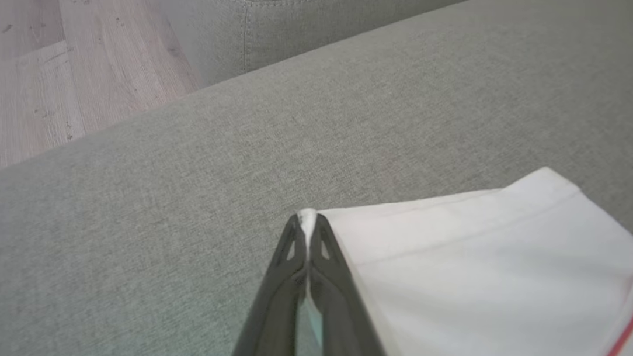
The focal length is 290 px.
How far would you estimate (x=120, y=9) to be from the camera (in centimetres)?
80.3

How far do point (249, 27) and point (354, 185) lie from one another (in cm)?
23.5

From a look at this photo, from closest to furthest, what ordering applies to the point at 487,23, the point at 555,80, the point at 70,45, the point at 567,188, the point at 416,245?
1. the point at 416,245
2. the point at 567,188
3. the point at 555,80
4. the point at 487,23
5. the point at 70,45

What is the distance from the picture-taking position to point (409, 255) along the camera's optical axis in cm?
12.2

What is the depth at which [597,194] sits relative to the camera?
14.6cm

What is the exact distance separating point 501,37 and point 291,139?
17.7 centimetres

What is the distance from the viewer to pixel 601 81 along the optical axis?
0.19 metres

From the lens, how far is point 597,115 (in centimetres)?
17.4

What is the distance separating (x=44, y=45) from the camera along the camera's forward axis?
28.58 inches

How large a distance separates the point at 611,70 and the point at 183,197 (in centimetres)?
28.8

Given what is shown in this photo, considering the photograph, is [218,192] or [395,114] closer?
[218,192]

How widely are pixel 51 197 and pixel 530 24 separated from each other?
0.34m

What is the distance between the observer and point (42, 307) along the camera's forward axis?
118mm

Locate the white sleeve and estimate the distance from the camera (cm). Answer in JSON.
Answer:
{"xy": [459, 253], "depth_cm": 12.4}

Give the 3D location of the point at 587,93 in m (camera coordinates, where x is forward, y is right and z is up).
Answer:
(0.183, 0.173, 0.054)

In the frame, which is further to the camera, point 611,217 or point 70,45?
point 70,45

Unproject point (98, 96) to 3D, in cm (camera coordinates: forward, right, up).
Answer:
(65.6, -51.1, 19.2)

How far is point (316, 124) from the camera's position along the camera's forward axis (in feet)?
0.56
